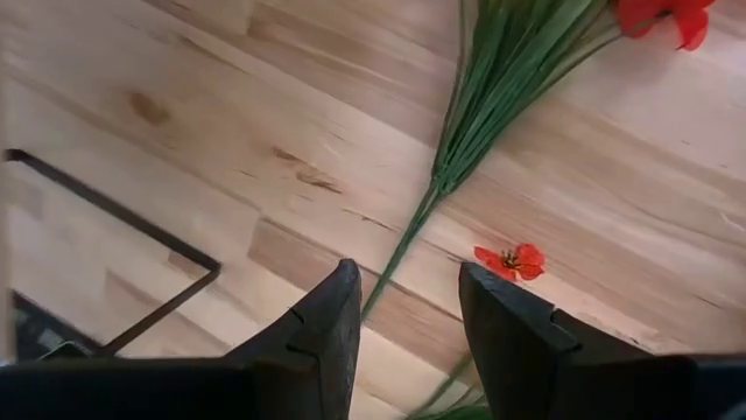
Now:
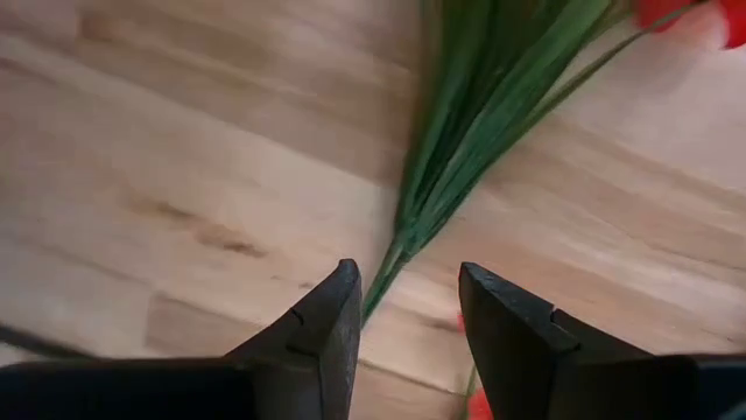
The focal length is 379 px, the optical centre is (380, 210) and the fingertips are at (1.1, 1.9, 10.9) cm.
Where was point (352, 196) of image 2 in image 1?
[406, 152]
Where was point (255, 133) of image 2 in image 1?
[344, 102]
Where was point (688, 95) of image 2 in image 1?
[667, 87]
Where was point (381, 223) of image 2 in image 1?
[423, 173]
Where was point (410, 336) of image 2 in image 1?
[441, 269]
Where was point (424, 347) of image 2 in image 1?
[452, 281]
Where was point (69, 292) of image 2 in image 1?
[207, 208]
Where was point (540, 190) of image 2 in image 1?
[547, 157]
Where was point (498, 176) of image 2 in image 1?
[513, 144]
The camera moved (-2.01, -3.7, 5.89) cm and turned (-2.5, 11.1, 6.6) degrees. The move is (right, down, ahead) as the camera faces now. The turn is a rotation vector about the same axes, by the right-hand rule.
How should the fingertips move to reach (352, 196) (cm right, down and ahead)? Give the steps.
Match in image 1: (406, 152)
Lens distortion: small
Without the rotation = (406, 152) rotated by (2.5, -11.1, -6.6) degrees = (324, 136)
Disparity in y = 136 - 196 = -60 px
Pixels from centre = 136 - 210 = -74 px
Depth = (focal length · move down - pixels from centre · move ahead) / disparity = (379 · (-3.7) - (-74) · 5.89) / (-60) = (-1402.3 - (-435.86)) / (-60) = -966.44 / (-60) = 16.1 cm
Right of the camera = (x - centre x) · depth / focal length = (352 - 380) · 16.1 / 379 = -1.2 cm
Down from the camera = (y - centre y) · depth / focal length = (196 - 210) · 16.1 / 379 = -0.6 cm
From the fingertips = (right, down, depth) - fingertips = (-1.2, -0.6, 16.1) - (1.1, 1.9, 10.9) = (-2.3, -2.5, 5.2) cm
Between the fingers? no
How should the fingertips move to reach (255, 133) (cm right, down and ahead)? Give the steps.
Match in image 1: (344, 102)
Lens distortion: small
Without the rotation = (344, 102) rotated by (2.5, -11.1, -6.6) degrees = (253, 88)
Disparity in y = 88 - 133 = -45 px
Pixels from centre = 88 - 210 = -122 px
Depth = (focal length · move down - pixels from centre · move ahead) / disparity = (379 · (-3.7) - (-122) · 5.89) / (-45) = (-1402.3 - (-718.58)) / (-45) = -683.72 / (-45) = 15.2 cm
Right of the camera = (x - centre x) · depth / focal length = (255 - 380) · 15.2 / 379 = -5.0 cm
Down from the camera = (y - centre y) · depth / focal length = (133 - 210) · 15.2 / 379 = -3.1 cm
From the fingertips = (right, down, depth) - fingertips = (-5.0, -3.1, 15.2) - (1.1, 1.9, 10.9) = (-6.1, -5.0, 4.3) cm
Between the fingers? no
